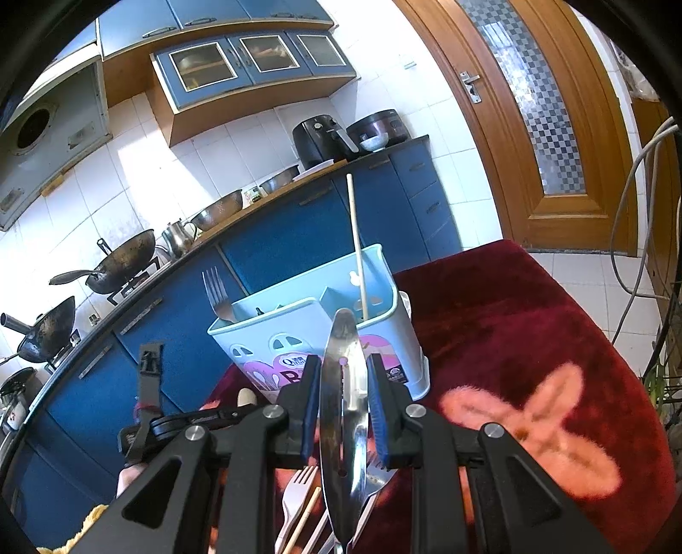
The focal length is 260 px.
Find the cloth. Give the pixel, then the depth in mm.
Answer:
(503, 341), 239 mm

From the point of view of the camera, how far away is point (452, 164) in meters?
1.260

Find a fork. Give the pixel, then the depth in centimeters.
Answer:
(216, 294), 28.3 centimeters

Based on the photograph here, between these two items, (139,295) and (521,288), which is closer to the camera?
(521,288)

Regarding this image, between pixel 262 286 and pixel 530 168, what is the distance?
135.6 centimetres

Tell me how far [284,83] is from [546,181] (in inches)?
54.80

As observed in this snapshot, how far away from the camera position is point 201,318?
2.108 ft

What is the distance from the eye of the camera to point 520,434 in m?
0.147

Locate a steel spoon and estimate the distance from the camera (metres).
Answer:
(343, 409), 0.105 metres

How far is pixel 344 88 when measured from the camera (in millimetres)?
1319

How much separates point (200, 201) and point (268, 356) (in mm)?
1118

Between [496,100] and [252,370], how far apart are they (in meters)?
1.460

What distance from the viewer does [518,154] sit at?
953 millimetres

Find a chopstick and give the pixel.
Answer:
(356, 243)

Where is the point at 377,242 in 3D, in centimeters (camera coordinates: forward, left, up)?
(105.3, -14.4, 22.1)

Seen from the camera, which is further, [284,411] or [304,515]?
[304,515]

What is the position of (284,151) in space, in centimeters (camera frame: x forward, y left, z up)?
(128.8, 32.4, 81.8)

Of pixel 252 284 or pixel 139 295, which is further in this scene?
pixel 252 284

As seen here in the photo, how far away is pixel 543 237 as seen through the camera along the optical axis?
3.650ft

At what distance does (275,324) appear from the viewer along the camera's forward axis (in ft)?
0.699

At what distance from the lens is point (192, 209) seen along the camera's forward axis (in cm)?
102.4

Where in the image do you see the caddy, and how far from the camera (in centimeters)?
(316, 341), 21.4 centimeters
